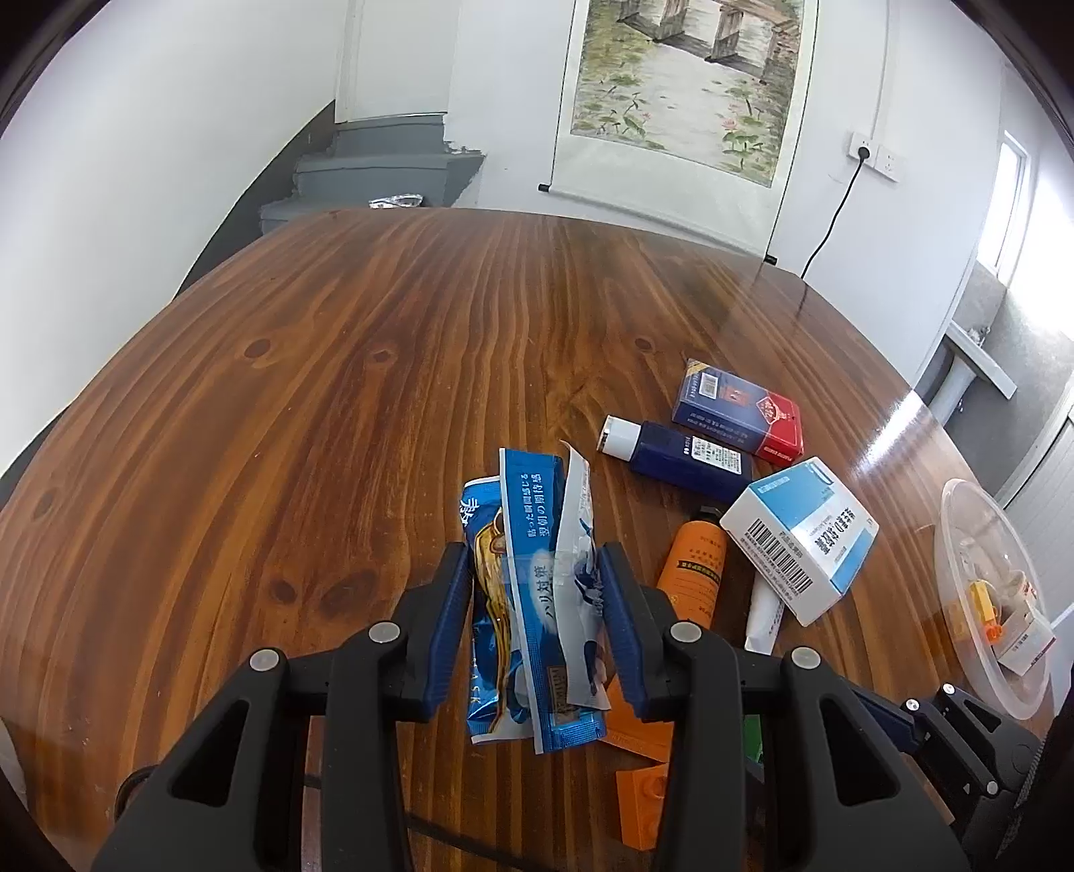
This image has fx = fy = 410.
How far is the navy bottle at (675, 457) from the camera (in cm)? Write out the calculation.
Actual size ~ 2.6 cm
Endpoints: (667, 481), (684, 434)
Size in the image = sqrt((684 - 667)**2 + (481 - 434)**2) = 50 px
Depth = focal length * actual size / size in the image = 410 * 2.6 / 50 = 21.3 cm
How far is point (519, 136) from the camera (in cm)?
110.5
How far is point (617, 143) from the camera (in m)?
0.99
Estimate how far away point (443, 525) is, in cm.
18.1
